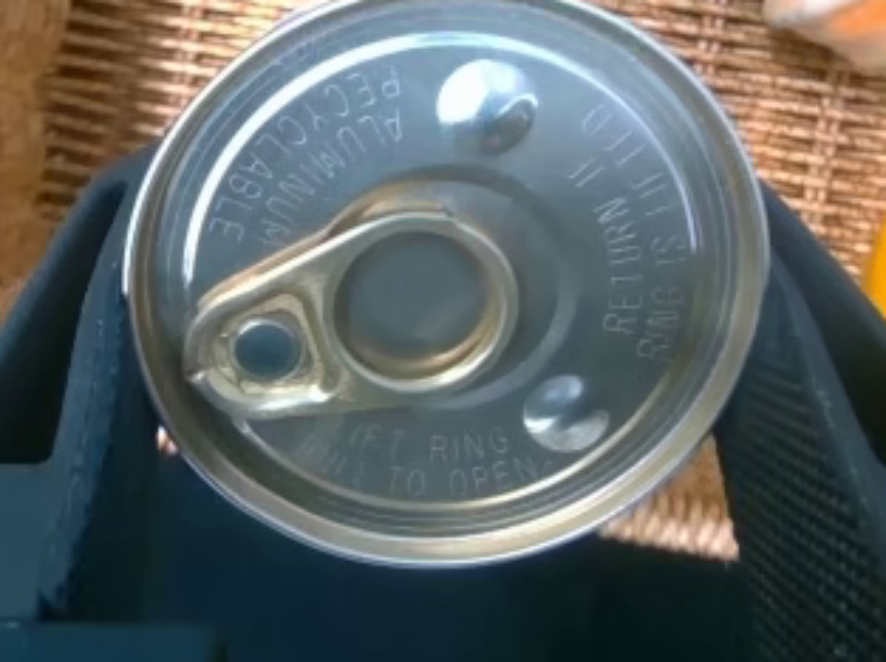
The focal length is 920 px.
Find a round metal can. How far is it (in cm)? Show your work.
Pixel: (448, 258)
Edge pixels: (140, 197), (744, 348)
Span in the image = sqrt((744 - 140)**2 + (348 - 197)**2) = 623 px
True span ~ 6.8 cm
Depth = focal length * true span / span in the image = 920 * 6.8 / 623 = 10.0 cm
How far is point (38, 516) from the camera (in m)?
0.080
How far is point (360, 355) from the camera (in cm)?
10.2
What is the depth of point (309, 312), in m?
0.101
